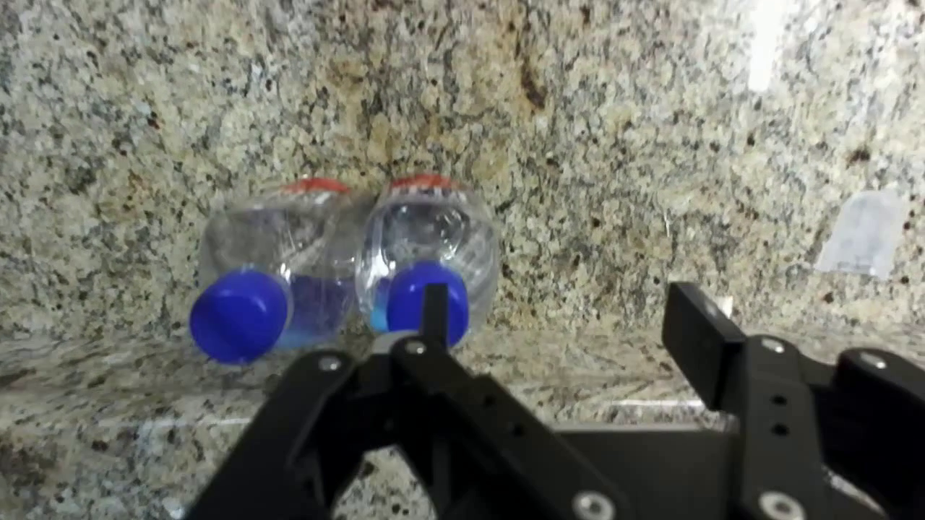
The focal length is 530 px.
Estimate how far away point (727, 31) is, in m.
0.34
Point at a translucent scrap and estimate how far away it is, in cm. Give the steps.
Location: (864, 235)
Edges: (852, 273), (874, 190)
Apparent span = √((874 − 852)² + (273 − 190)²) = 86 px
Physical span ≈ 6.2 cm
Depth = focal length × physical span ÷ apparent span = 530 × 6.2 ÷ 86 = 38.2 cm
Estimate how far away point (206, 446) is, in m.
0.27
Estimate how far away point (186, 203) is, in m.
0.35
